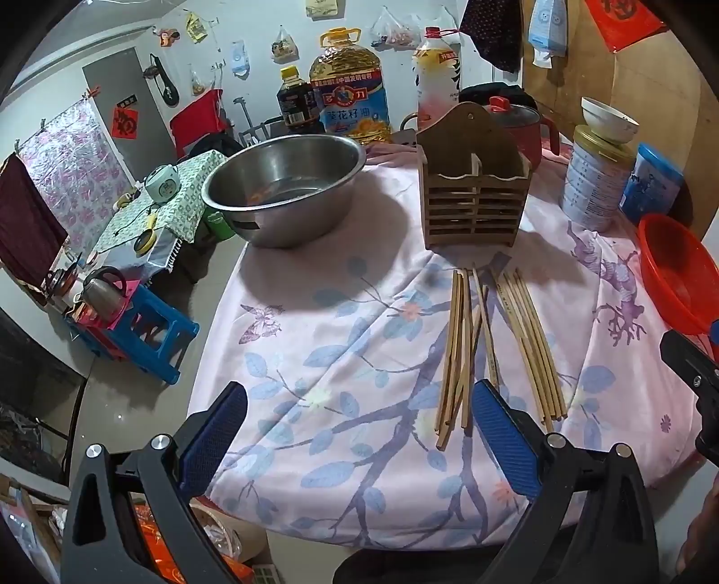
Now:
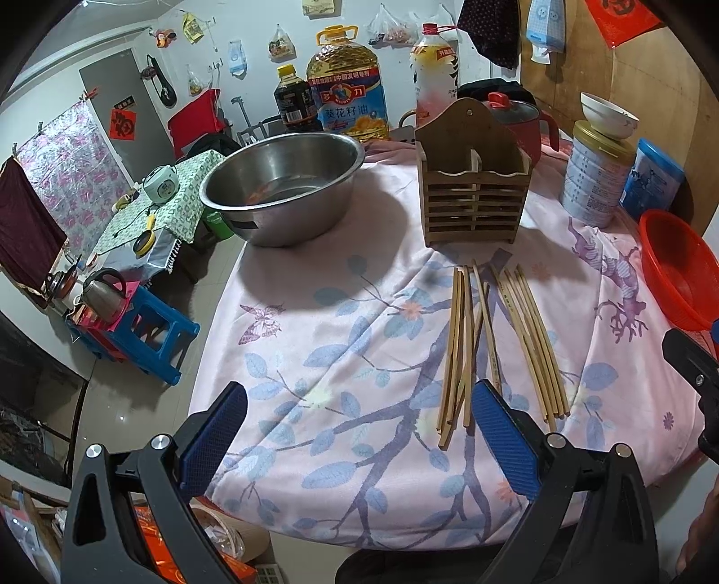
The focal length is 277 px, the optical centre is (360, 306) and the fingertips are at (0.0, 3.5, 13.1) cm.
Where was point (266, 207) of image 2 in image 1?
[268, 208]
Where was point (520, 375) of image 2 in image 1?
[518, 377]
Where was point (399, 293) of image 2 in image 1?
[398, 295]
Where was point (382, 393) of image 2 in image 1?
[381, 393]
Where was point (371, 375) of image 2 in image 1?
[370, 375]
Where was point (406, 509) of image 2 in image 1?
[404, 509]
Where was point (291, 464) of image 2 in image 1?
[290, 463]
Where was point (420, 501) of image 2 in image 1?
[418, 501]
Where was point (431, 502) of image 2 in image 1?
[429, 502]
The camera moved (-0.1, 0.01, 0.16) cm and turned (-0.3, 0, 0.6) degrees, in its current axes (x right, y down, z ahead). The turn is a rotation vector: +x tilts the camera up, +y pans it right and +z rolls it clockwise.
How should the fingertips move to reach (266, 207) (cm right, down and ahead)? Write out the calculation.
In image 1: (268, 208)
Lens distortion: small
With the camera's turn undone = (268, 208) rotated by (0.3, 0, -0.6) degrees = (267, 207)
Disparity in x = 267 - 266 = 1 px, too small to triangulate
Depth by eye ≈ 31.0 cm
Right of the camera ≈ -11.5 cm
Down from the camera ≈ -12.0 cm
Offset = (right, down, depth) - fingertips = (-11.5, -12.0, 31.0) - (0.0, 3.5, 13.1) = (-11.5, -15.5, 17.9) cm
Would closing now pinch that exact spot? no
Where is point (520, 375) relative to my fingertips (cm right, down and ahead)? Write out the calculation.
In image 1: (518, 377)
Lens distortion: too large to triangulate
Depth by eye ≈ 25.9 cm
Right of the camera ≈ 17.3 cm
Down from the camera ≈ 7.6 cm
Offset = (right, down, depth) - fingertips = (17.3, 7.6, 25.9) - (0.0, 3.5, 13.1) = (17.3, 4.1, 12.8) cm
Would closing now pinch that exact spot? no
